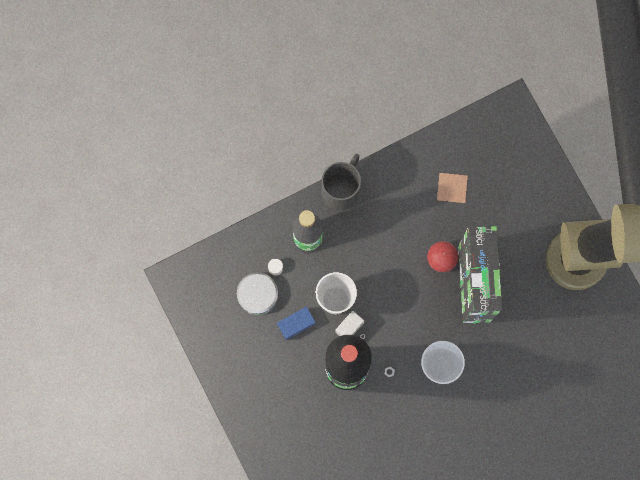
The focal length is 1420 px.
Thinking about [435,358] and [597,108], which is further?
[597,108]

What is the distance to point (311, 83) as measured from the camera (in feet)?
12.153

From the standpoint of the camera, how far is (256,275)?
2925 mm

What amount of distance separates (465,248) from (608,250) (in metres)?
0.403

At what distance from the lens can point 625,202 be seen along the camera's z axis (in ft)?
7.583

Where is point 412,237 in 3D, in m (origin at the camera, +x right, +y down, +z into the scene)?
(0.194, -0.005, 2.974)

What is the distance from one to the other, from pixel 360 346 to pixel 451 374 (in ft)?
1.036

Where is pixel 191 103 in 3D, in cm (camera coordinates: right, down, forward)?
(-33.5, -35.6, 369.5)

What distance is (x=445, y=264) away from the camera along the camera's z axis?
2909mm

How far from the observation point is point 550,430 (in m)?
2.900

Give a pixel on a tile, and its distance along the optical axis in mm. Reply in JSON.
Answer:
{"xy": [452, 188], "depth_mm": 2991}

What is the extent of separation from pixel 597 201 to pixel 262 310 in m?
1.135

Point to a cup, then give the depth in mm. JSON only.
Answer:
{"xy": [442, 362], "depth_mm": 2922}

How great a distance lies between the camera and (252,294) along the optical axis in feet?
9.572

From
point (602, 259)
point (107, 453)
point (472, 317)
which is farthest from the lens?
point (107, 453)

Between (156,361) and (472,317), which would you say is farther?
(156,361)

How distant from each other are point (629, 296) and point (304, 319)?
67.9 centimetres

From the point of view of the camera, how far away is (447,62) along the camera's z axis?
3.713 meters

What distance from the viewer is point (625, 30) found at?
7.774 ft
